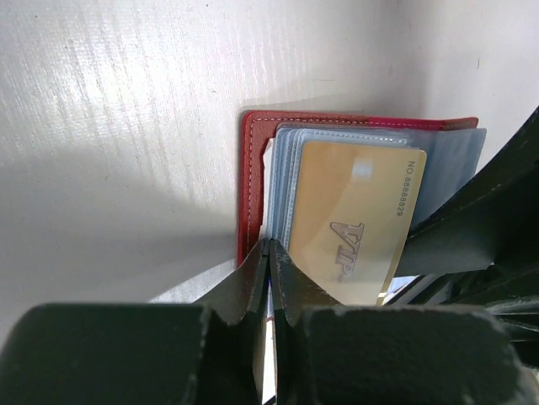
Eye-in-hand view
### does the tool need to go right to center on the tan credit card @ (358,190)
yes

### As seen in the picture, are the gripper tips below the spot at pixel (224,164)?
Yes.

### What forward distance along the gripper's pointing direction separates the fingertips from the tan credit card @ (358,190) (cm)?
1.1 cm in the pointing direction.

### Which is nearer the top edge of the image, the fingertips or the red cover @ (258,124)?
The red cover @ (258,124) is closer to the top edge than the fingertips.

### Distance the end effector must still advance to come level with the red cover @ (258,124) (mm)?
That'd be 25 mm.

